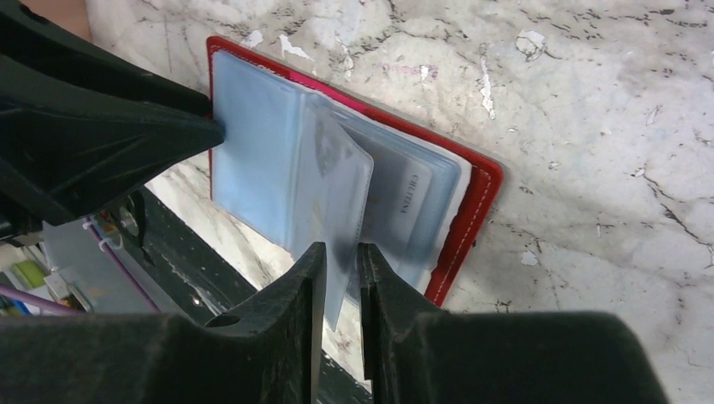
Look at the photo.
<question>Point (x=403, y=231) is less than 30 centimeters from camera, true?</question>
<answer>Yes</answer>
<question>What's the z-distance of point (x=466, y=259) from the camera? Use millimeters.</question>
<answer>150 millimeters</answer>
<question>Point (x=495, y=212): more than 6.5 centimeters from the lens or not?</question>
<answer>Yes</answer>
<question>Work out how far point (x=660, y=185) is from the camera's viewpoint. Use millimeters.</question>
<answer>102 millimeters</answer>
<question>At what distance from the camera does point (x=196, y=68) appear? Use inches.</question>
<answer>8.0 inches</answer>
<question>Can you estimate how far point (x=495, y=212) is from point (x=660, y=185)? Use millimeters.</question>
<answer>48 millimeters</answer>
